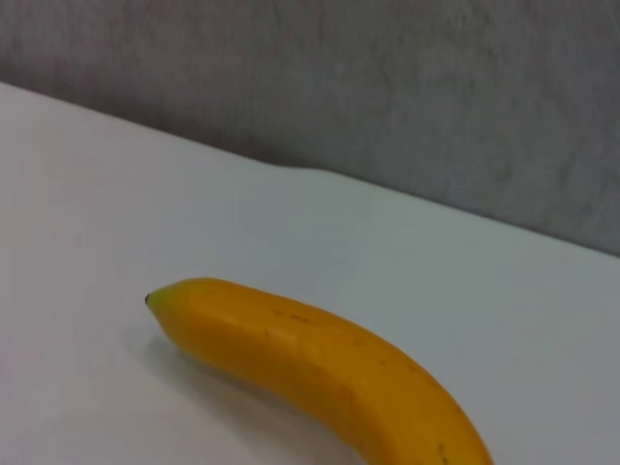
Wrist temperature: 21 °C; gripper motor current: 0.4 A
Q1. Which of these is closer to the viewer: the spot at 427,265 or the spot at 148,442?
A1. spot at 148,442

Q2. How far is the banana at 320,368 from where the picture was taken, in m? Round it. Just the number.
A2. 0.25

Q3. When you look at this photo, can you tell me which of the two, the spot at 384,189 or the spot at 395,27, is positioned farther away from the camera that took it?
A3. spot at 384,189

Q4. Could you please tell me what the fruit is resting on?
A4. The banana is resting on a white surface.

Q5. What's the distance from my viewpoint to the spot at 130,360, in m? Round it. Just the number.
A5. 0.30

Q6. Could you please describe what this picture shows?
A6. A yellow-orange banana with a greenish tip lies on a plain white surface, with a mottled grey area behind it.

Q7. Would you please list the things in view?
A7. A banana, a white surface and a grey background.

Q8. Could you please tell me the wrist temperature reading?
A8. The wrist temperature reading is 21 °C.

